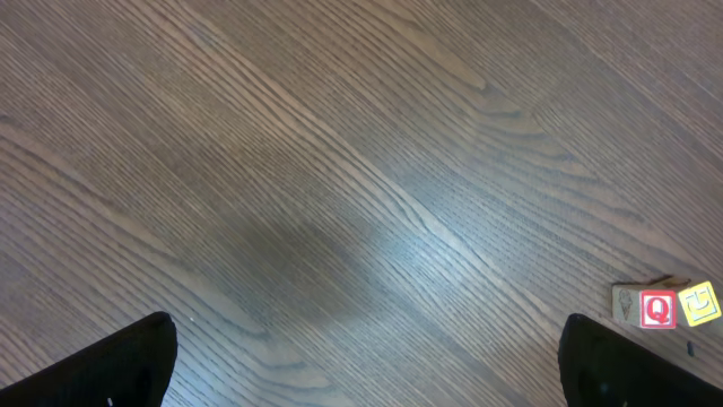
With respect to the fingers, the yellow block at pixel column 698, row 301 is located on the right.
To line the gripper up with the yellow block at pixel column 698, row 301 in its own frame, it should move 27.2cm to the right and 12.8cm down.
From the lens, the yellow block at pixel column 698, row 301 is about 29.5cm away.
